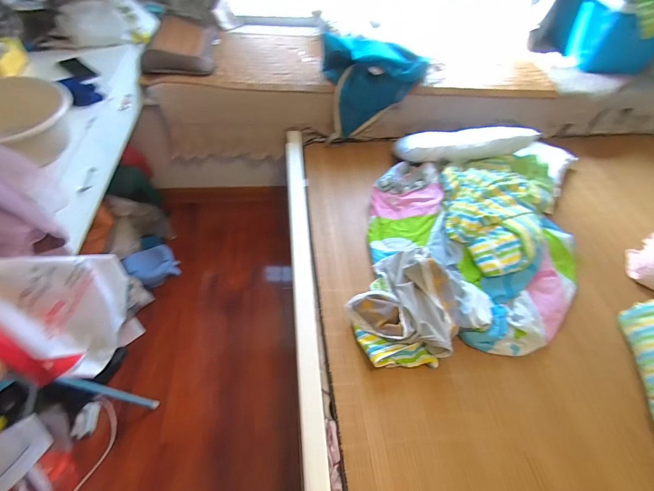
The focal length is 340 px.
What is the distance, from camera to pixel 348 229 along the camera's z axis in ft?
4.204

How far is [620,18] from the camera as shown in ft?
5.009

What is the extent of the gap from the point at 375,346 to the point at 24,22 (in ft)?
5.155

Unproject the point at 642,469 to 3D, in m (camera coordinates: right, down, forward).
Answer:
(0.798, 0.568, 0.879)

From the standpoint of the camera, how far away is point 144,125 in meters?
1.426

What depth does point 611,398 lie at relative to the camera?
979 millimetres

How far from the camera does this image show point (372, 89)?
1.438 metres

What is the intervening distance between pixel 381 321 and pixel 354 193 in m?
0.615

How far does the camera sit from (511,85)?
1.653m

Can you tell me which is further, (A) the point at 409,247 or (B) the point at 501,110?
(B) the point at 501,110

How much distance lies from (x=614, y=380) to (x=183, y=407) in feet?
4.638

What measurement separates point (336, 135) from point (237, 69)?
54.2 cm

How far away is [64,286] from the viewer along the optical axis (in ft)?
2.621

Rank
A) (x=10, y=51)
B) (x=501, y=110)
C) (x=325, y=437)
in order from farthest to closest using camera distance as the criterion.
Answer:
(x=501, y=110) > (x=10, y=51) > (x=325, y=437)

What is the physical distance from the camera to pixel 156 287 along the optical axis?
1.516 meters

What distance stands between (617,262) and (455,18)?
5.805ft

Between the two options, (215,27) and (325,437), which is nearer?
(325,437)

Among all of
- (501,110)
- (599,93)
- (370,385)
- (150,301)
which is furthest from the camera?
(501,110)

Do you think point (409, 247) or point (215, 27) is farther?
point (215, 27)

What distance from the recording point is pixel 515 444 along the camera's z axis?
0.894m

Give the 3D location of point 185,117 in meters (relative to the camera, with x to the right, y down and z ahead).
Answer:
(-0.615, -0.557, 1.458)

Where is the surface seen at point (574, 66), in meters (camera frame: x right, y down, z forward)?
(1.266, -0.915, 1.756)

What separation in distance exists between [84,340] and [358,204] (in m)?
0.995
